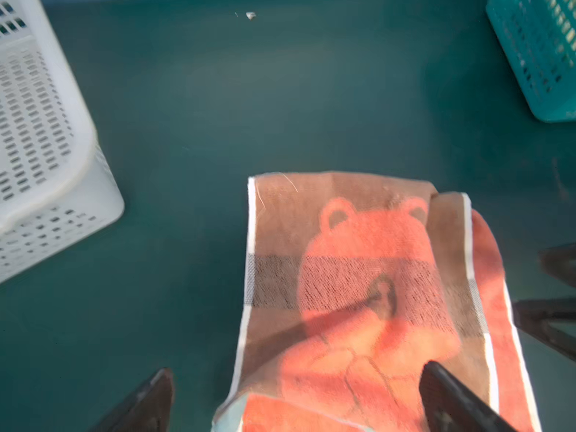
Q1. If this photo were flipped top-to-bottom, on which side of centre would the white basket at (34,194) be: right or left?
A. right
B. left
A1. B

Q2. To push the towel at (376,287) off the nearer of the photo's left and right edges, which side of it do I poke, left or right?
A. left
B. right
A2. A

